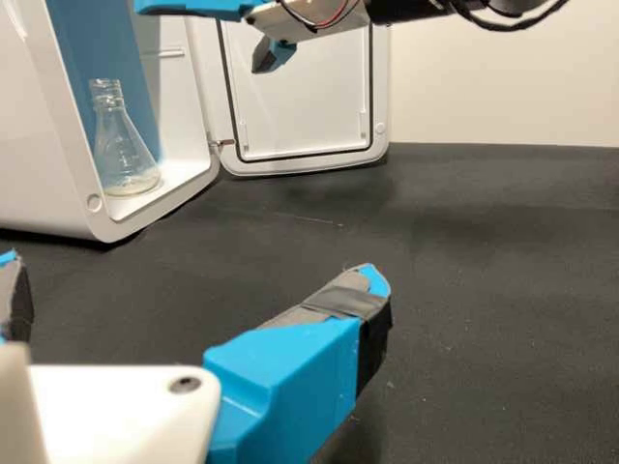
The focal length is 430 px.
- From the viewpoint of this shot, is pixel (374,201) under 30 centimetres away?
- Nope
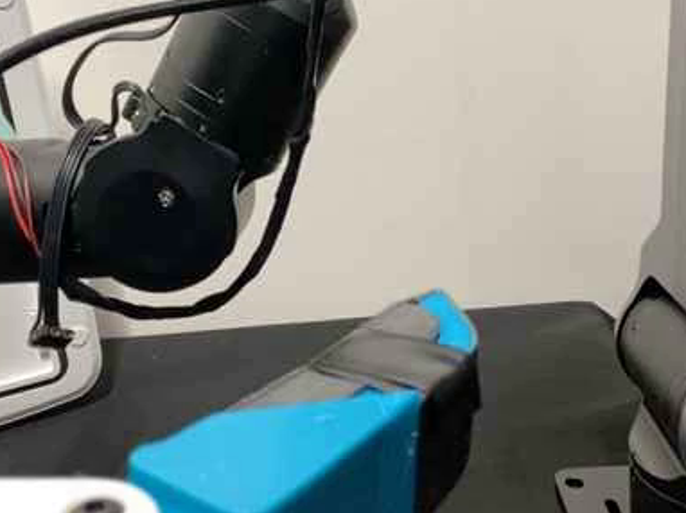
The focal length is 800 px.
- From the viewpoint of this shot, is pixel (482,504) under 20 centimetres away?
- Nope
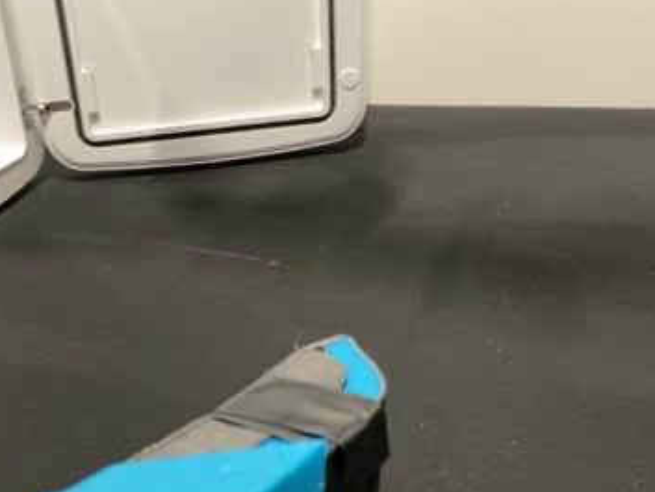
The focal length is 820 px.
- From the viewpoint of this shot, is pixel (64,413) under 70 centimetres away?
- Yep
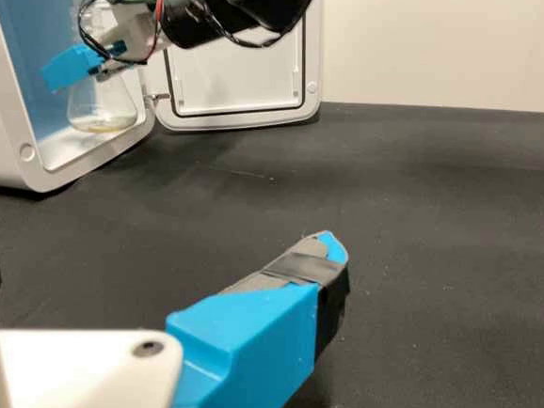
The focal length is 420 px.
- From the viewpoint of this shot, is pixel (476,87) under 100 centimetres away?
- Yep
